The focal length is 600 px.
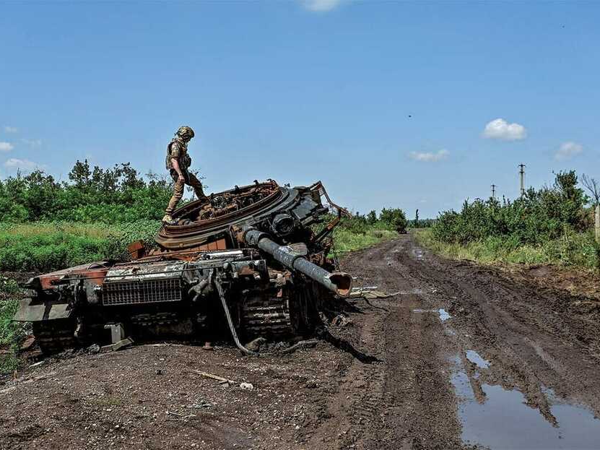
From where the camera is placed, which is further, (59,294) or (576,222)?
(576,222)

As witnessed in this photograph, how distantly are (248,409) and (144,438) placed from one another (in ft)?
3.29

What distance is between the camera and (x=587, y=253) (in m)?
14.1

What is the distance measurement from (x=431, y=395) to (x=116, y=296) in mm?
3790

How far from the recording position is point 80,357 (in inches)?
283

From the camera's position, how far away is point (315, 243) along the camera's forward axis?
972cm

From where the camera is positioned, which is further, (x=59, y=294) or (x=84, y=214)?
(x=84, y=214)

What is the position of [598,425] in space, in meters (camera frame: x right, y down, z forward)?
(2.36, 1.58, 4.70)

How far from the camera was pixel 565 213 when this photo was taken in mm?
20231

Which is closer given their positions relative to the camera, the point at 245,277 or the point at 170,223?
the point at 245,277

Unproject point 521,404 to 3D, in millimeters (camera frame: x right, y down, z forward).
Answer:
(1968, 1596, 5300)

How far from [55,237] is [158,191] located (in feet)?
36.4

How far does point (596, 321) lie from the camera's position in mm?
9115

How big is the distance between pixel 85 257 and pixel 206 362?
37.4 feet

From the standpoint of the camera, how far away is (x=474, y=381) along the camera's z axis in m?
6.07

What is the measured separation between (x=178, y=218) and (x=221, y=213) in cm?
102

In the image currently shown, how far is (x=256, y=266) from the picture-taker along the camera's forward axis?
22.2 ft

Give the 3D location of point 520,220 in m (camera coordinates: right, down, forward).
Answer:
(8.02, -0.16, 21.74)

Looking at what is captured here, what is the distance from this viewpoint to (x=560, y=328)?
8.60 metres

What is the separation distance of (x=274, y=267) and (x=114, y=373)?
245cm

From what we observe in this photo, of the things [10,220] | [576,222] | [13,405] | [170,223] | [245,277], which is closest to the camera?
[13,405]

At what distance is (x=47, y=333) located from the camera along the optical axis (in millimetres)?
7493

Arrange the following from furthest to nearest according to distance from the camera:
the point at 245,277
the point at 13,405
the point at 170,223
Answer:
the point at 170,223
the point at 245,277
the point at 13,405
